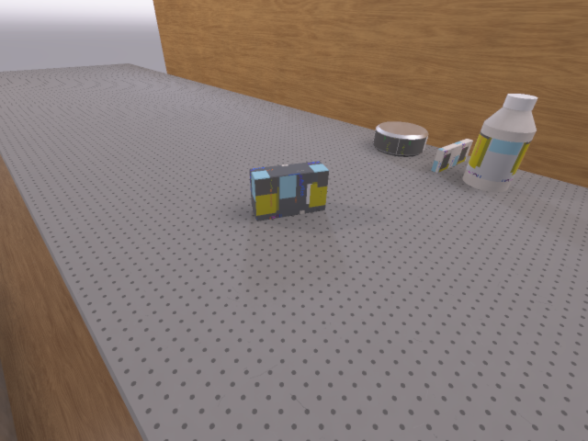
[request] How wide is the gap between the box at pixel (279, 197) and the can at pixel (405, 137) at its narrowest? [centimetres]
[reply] 19.6
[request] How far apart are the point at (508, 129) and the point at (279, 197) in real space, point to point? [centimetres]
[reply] 28.1
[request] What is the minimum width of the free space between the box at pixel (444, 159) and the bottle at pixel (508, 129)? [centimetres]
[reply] 2.6
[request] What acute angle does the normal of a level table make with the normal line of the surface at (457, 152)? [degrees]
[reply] 90
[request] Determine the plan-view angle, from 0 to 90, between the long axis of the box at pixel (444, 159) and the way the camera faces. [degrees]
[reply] 52
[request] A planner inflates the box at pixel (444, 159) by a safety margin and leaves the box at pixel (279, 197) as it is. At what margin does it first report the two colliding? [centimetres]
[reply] 19.8
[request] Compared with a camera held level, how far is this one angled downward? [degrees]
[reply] 34
